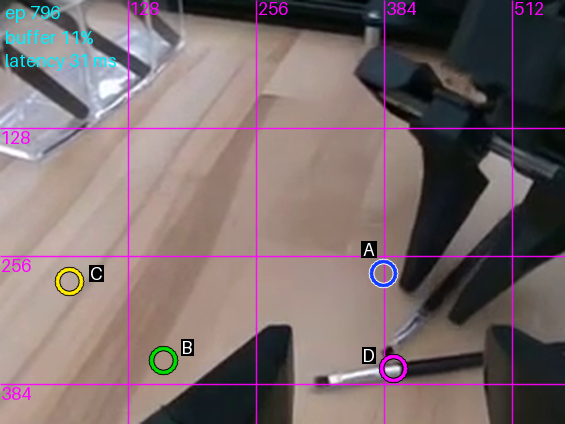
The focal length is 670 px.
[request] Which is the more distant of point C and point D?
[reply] point C
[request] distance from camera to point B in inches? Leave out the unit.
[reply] 11.5
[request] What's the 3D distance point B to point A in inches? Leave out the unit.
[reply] 4.6
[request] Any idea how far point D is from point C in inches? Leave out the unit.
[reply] 6.3
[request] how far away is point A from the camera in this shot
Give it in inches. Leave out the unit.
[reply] 13.2
